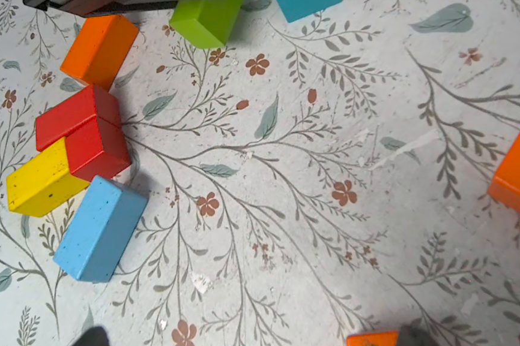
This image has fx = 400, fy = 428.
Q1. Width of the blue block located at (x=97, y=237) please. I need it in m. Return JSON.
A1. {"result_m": 0.038}

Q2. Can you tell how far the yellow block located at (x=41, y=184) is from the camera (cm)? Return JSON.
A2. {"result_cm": 28.7}

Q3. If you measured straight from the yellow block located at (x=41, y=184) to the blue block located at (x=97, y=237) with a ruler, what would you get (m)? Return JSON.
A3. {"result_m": 0.069}

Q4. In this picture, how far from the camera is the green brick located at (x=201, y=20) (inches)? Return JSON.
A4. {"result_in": 9.9}

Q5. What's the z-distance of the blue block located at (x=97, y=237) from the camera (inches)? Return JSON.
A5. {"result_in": 9.9}

